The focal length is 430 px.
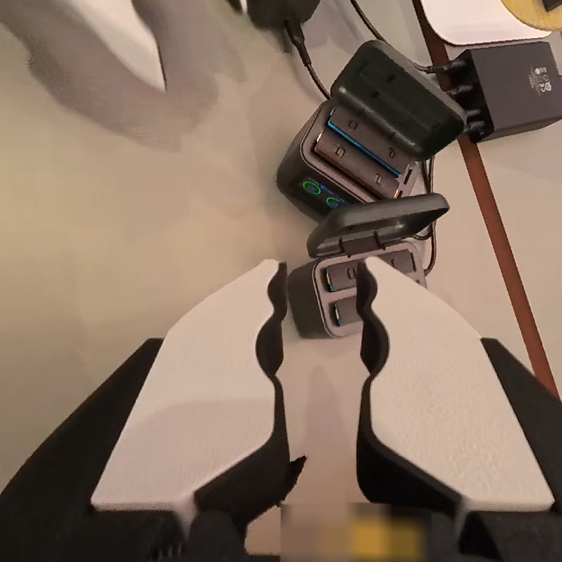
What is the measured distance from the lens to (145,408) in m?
0.08

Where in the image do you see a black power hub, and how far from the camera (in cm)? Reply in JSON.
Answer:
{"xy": [518, 92], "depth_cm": 34.2}

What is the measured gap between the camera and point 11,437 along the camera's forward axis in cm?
22.9

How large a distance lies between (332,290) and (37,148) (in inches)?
7.03

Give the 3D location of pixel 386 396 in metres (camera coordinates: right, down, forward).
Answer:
(0.021, 0.022, 0.078)

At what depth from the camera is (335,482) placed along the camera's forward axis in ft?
0.91

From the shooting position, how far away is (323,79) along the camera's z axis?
1.031ft

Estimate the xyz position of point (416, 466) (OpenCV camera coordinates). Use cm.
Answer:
(2.2, 3.0, 6.4)

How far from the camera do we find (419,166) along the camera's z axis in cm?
33.0

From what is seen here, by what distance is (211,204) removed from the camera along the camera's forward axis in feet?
0.91

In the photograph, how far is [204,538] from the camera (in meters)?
0.06

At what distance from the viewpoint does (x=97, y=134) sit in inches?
10.31
